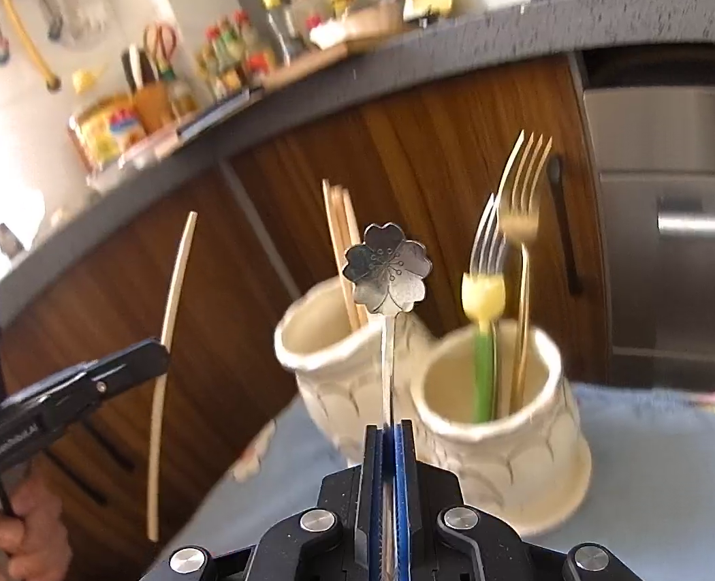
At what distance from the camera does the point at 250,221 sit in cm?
62.9

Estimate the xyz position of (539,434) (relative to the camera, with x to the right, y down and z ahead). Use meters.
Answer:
(0.088, 0.069, 0.182)

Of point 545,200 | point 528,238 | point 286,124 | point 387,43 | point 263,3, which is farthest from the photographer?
point 263,3

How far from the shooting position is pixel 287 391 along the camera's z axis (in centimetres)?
68.5

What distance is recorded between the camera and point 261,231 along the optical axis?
640mm

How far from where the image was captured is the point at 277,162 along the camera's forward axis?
53.4cm

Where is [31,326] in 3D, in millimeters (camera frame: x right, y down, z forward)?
(-383, 29, 380)

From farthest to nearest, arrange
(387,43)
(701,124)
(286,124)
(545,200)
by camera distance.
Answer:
(286,124) > (545,200) > (387,43) > (701,124)

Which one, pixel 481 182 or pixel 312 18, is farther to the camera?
pixel 312 18

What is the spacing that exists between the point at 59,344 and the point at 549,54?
1.929ft

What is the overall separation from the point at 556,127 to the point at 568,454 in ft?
0.898

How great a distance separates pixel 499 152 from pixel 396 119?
110 millimetres

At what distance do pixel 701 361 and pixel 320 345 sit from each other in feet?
1.370

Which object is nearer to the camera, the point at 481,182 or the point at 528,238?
the point at 528,238

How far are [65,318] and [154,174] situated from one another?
208mm

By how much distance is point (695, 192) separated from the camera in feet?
0.884

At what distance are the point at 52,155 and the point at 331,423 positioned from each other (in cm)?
97.6

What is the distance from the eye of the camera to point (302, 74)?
1.187 ft

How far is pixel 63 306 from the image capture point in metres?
0.414

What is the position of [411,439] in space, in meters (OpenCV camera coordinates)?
(0.014, 0.039, 0.106)

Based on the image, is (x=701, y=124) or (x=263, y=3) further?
(x=263, y=3)

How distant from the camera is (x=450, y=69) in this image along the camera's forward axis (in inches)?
12.38

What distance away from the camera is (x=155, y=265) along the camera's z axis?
51.2 cm
